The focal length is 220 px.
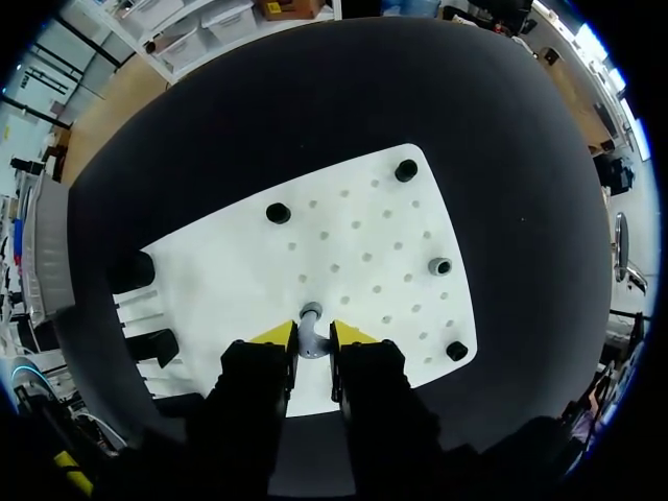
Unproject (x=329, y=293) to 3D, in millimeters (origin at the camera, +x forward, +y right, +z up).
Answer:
(127, 5, -29)

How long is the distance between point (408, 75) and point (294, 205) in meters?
0.147

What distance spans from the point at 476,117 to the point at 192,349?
29.4 centimetres

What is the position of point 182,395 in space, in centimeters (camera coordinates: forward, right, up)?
(12.6, -11.8, -12.9)

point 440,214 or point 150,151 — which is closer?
point 440,214

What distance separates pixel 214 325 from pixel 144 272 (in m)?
0.065

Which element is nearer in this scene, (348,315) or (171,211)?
(348,315)

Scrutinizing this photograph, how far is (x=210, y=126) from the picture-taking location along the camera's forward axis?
0.484 ft

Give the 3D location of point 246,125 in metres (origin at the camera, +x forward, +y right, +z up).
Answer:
(0.144, -0.056, 0.089)

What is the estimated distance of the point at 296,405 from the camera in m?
0.125

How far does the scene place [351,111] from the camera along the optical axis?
0.136 m

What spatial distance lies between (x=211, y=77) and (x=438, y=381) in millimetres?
331

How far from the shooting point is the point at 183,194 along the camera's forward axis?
5.78 inches

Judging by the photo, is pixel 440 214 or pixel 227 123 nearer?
pixel 440 214

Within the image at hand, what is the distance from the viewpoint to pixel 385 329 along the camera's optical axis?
123 millimetres

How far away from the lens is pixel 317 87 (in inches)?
5.51

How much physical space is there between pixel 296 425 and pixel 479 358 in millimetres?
151

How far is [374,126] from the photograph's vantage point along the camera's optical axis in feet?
0.441

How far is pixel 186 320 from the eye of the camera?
0.135 metres

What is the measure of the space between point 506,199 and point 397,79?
0.422 ft

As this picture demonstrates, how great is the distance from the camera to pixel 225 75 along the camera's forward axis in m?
0.150
